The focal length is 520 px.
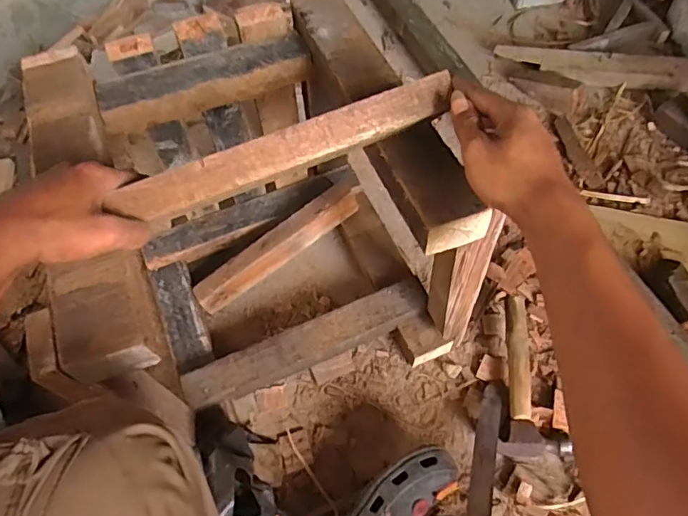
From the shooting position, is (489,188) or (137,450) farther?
(489,188)

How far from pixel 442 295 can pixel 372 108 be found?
0.924 ft

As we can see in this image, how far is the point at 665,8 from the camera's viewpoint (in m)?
1.107

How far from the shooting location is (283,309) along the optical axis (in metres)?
0.828

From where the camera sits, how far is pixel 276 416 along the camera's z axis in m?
0.745

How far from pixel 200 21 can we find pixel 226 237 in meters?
0.338

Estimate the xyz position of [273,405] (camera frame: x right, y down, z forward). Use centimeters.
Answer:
(-10.2, 21.3, 75.1)

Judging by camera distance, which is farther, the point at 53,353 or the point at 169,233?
the point at 169,233

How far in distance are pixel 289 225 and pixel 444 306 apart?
28.8 cm

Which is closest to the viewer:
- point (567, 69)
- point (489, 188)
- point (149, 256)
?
point (489, 188)

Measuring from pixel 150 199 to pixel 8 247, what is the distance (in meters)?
0.107

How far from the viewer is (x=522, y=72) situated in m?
1.055

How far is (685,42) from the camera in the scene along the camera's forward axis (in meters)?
1.039

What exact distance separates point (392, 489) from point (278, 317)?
331 mm

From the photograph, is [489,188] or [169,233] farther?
[169,233]

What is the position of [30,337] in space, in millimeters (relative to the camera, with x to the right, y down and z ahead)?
(-243, 62, 404)

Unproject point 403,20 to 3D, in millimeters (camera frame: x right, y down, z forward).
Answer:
(124, -497, 1085)

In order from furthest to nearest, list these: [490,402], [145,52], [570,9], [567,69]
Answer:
1. [570,9]
2. [567,69]
3. [490,402]
4. [145,52]

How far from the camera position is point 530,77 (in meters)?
1.042

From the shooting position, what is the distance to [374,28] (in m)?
1.170

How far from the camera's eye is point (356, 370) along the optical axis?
2.518ft

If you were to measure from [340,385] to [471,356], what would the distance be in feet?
0.653

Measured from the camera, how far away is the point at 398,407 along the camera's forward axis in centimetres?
73.8
